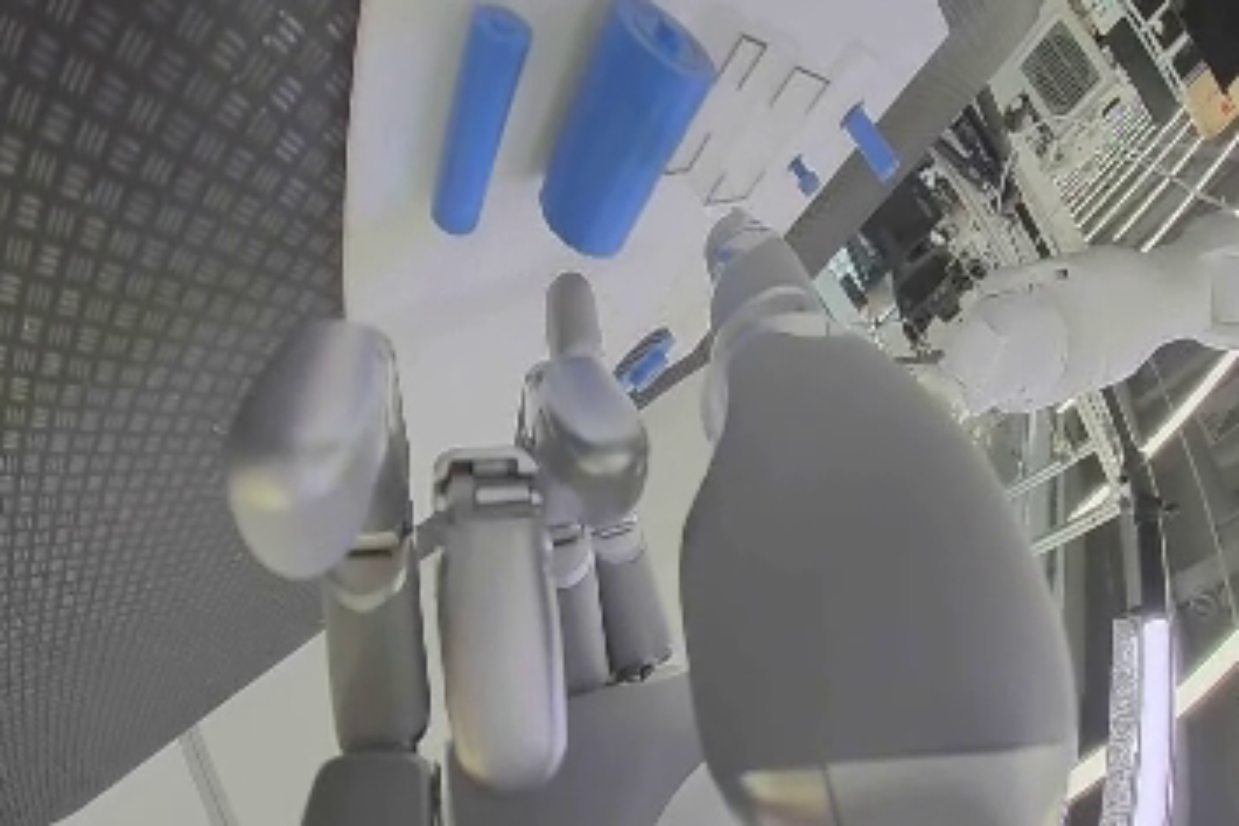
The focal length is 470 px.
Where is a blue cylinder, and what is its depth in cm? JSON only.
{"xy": [495, 47], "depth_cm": 8.3}
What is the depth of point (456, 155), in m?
0.097
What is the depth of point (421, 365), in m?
0.180
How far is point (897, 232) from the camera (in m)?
1.641
